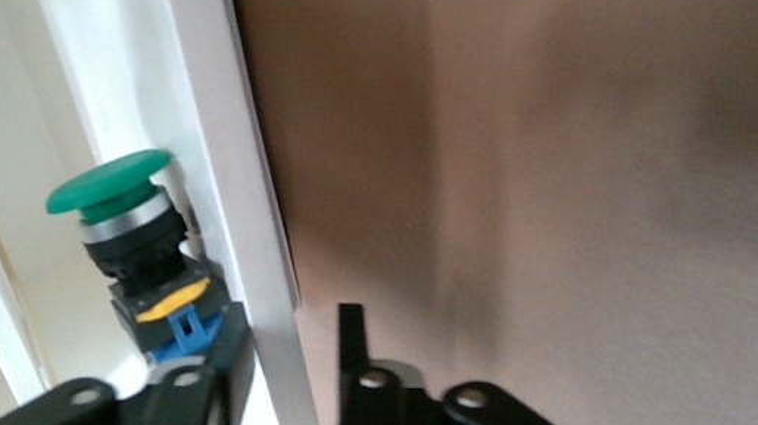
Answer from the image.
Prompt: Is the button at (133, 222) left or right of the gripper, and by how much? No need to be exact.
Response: 58 millimeters left or so.

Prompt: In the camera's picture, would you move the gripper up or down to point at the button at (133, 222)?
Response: Looks like up.

